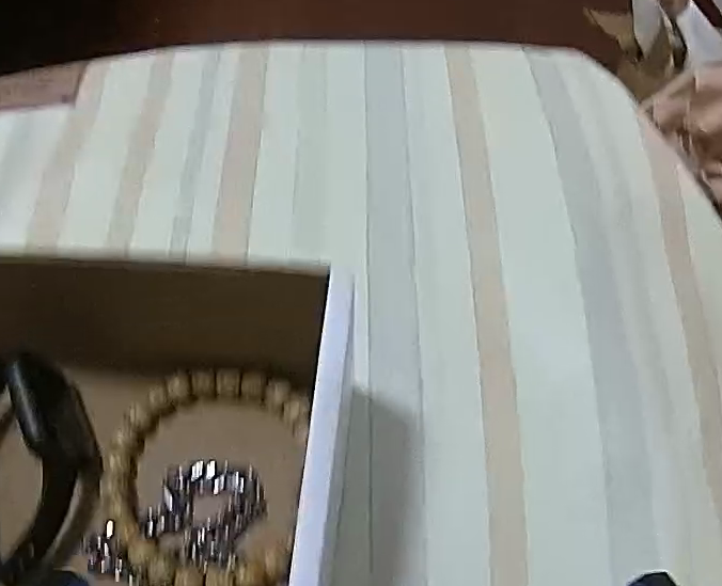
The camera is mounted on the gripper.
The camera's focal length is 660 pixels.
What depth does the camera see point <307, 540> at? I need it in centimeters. 12 cm.
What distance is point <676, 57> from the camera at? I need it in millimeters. 663 mm.
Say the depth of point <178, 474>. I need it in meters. 0.20 m.
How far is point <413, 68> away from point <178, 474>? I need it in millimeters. 203 mm.
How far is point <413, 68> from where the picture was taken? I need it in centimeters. 29 cm.
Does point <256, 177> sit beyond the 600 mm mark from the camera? No.
